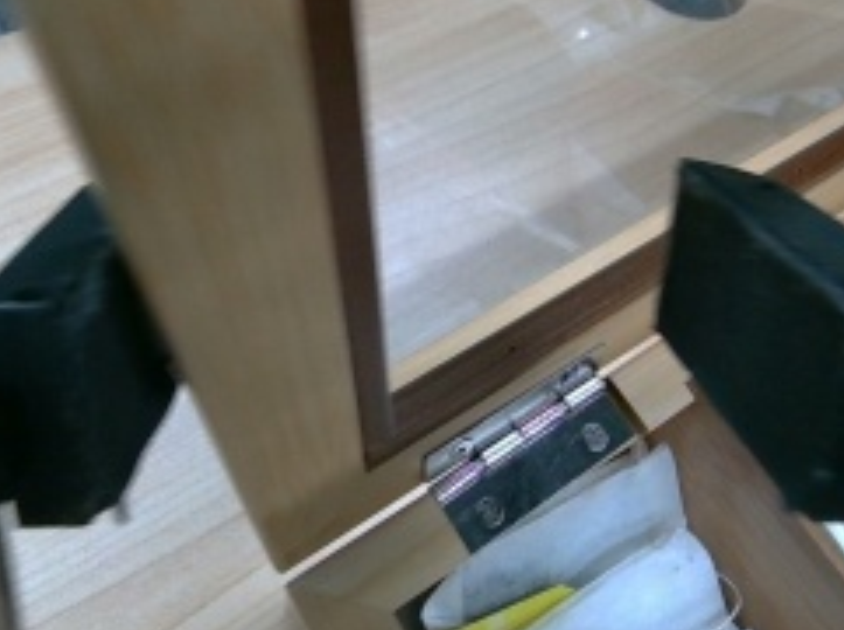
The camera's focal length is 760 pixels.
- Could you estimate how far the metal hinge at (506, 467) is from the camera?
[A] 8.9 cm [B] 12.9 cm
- [B] 12.9 cm
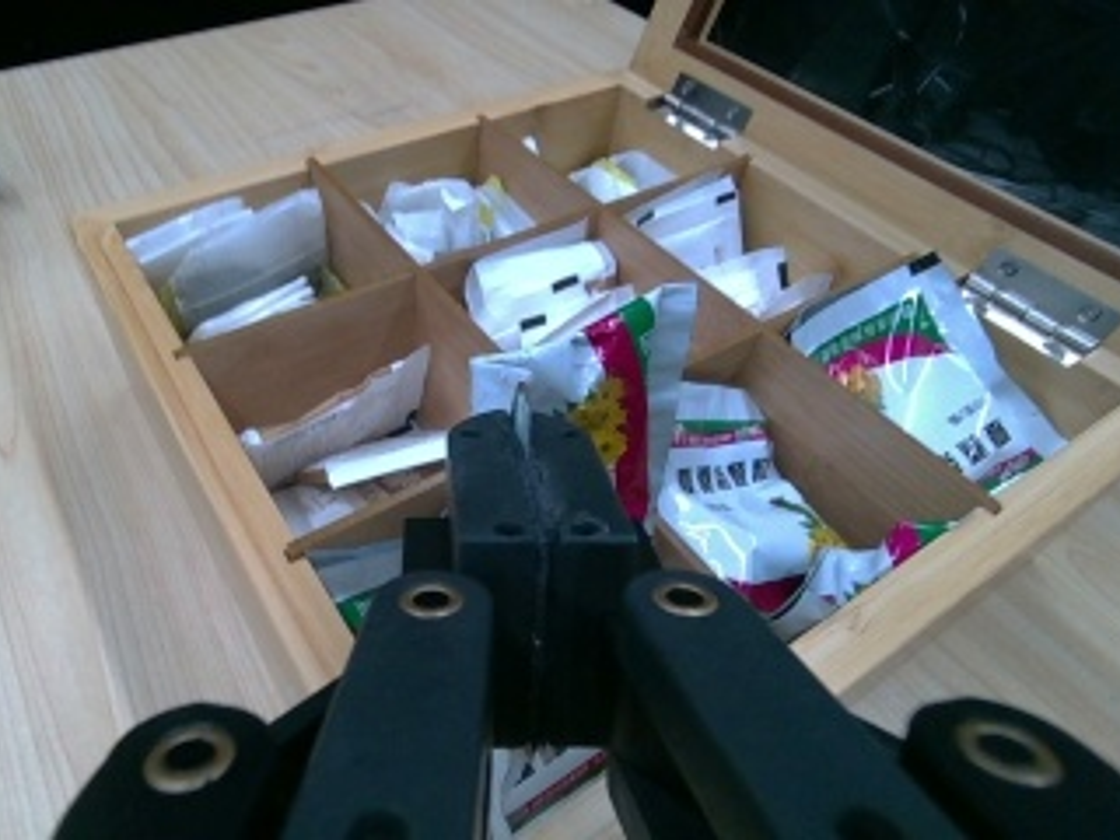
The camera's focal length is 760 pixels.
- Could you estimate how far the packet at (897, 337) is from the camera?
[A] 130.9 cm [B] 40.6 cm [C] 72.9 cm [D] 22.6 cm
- [D] 22.6 cm
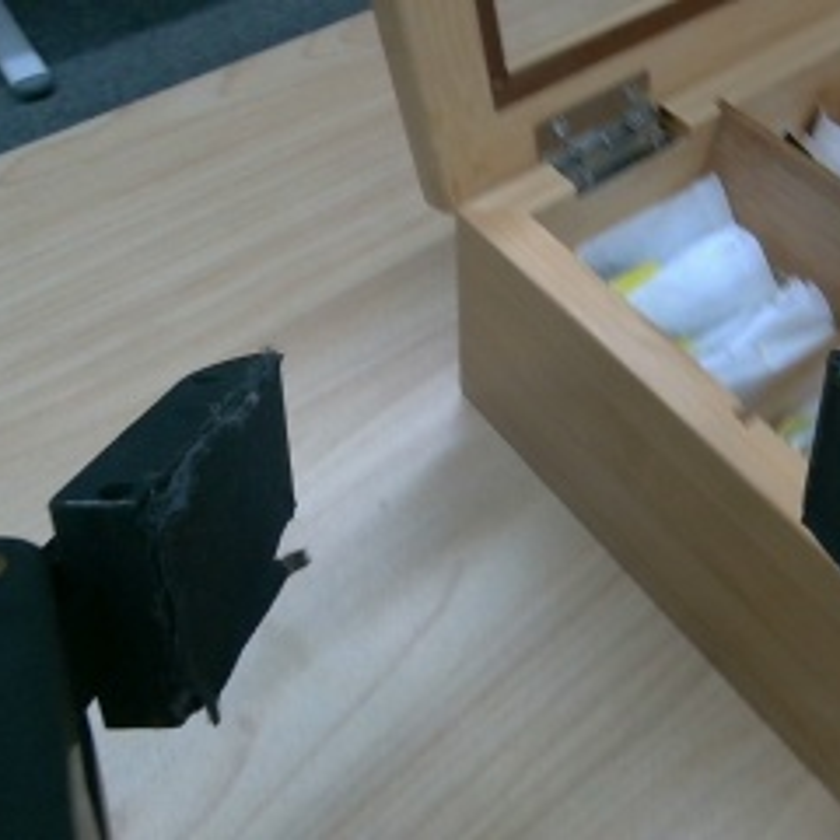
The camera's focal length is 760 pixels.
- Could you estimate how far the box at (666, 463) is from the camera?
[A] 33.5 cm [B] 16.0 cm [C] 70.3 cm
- [B] 16.0 cm
